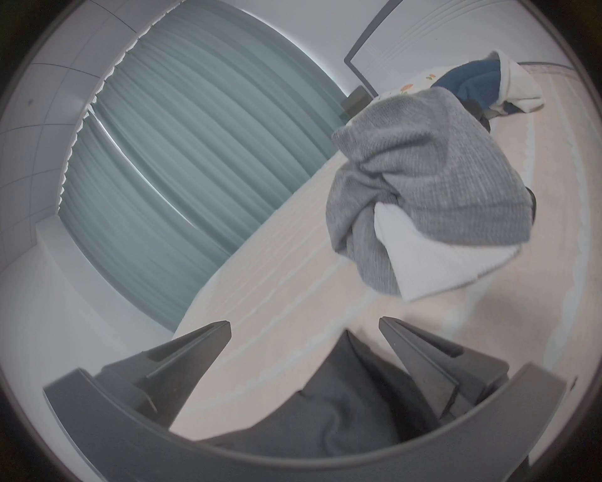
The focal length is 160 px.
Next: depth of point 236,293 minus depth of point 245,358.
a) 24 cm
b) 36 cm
a) 24 cm
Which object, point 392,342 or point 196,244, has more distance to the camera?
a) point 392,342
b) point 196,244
b) point 196,244
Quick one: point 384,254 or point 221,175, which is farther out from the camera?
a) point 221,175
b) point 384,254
a) point 221,175
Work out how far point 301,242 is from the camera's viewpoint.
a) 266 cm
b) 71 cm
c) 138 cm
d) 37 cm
d) 37 cm
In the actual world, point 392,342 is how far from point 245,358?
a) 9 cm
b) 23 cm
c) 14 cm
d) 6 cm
b) 23 cm
